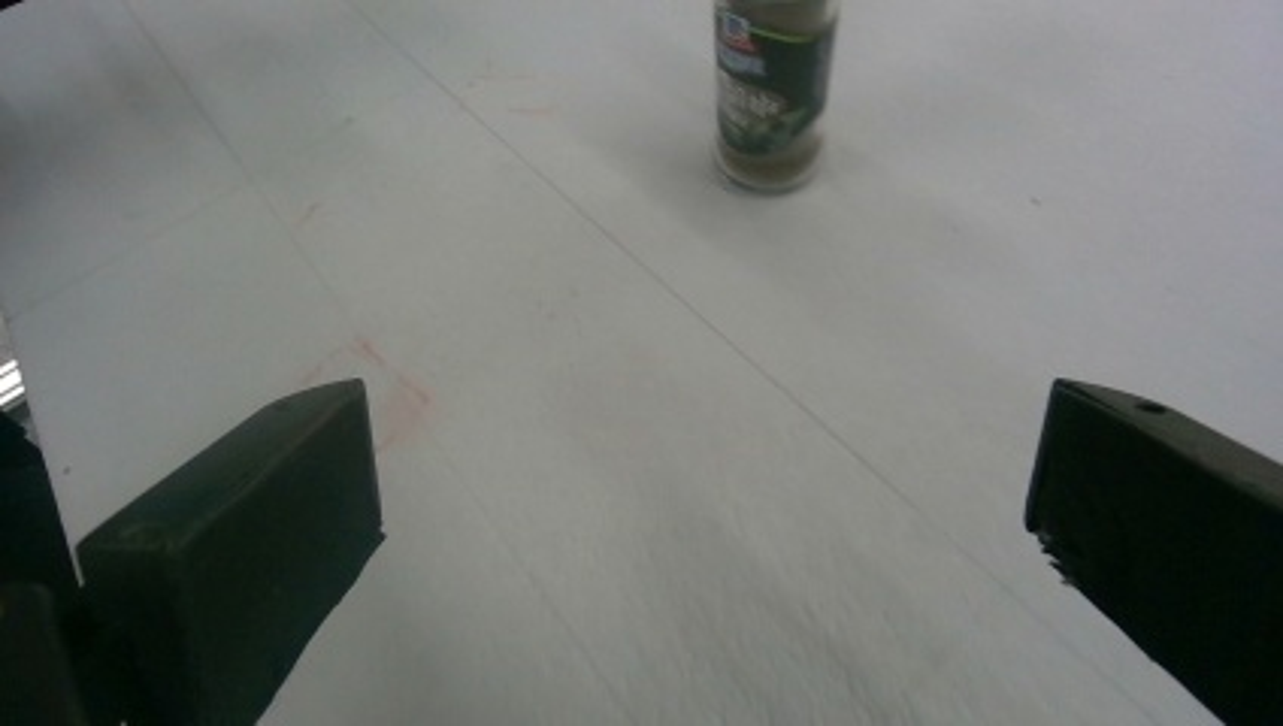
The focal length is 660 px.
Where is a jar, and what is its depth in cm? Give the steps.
Position in the image: (776, 92)
Endpoints: (718, 96), (827, 96)
Size in the image = 827 - 718 = 109 px
Real size ≈ 3.5 cm
Distance = focal length × real size / size in the image = 660 × 3.5 / 109 = 21.2 cm
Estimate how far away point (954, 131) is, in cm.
24.9
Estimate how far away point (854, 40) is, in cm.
28.3
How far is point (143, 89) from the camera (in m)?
0.325
